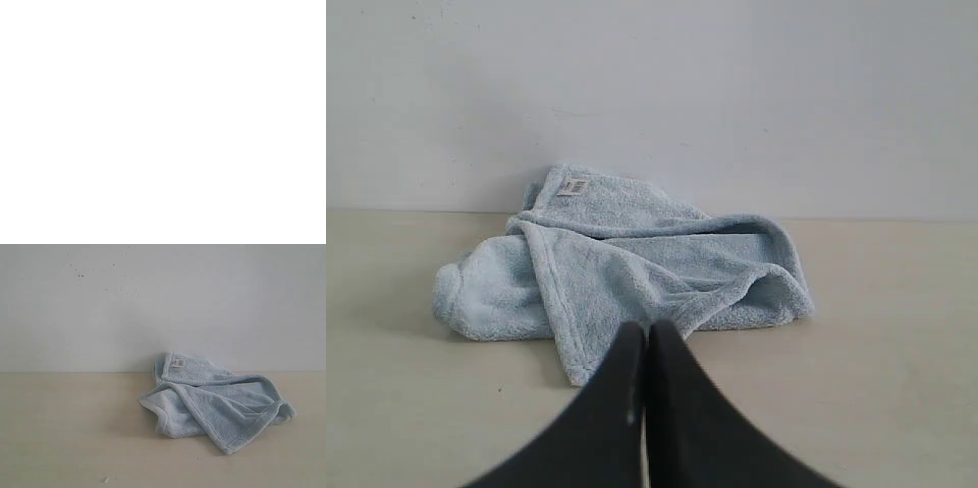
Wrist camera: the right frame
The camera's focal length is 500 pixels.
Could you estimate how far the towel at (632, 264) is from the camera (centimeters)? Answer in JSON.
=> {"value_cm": 51.1}
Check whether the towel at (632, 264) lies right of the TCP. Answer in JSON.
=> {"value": false}
